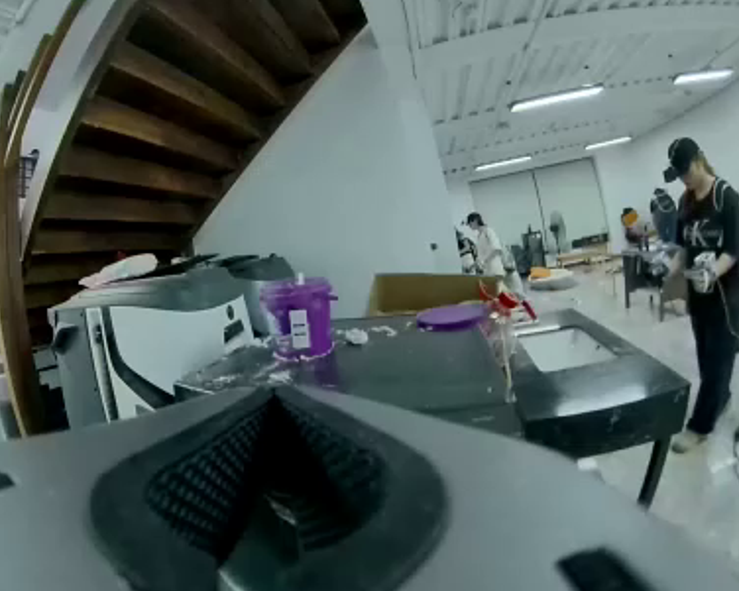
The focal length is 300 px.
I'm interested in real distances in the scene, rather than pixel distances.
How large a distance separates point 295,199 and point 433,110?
2.66 m

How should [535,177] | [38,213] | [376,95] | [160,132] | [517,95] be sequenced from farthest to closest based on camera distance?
1. [535,177]
2. [517,95]
3. [376,95]
4. [160,132]
5. [38,213]

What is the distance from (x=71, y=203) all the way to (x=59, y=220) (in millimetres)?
128

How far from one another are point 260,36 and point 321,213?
1119mm

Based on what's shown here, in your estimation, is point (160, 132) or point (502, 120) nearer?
point (160, 132)

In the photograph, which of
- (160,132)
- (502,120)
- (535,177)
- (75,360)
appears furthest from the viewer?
(535,177)

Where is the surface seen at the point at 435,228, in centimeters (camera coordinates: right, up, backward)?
(43.5, 41.8, -194.3)

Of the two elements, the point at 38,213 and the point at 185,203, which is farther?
the point at 185,203

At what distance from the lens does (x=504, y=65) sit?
8.501 feet

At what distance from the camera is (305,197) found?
1839 mm

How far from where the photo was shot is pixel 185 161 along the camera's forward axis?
1458 mm

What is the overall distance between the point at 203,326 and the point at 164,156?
1.21 meters

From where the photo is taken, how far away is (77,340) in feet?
2.16

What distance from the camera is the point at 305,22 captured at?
1.24m

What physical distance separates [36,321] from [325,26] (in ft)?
8.98

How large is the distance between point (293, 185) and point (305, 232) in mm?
333

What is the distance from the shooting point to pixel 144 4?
1.678 ft

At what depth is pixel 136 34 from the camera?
64.1 cm

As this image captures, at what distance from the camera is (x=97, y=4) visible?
1.662 feet

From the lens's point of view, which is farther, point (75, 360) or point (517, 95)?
point (517, 95)

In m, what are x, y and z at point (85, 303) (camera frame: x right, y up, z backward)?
(-0.865, -0.067, -0.656)

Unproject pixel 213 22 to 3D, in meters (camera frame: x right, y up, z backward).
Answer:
(-0.641, 1.268, -0.877)

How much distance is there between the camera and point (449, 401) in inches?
16.07
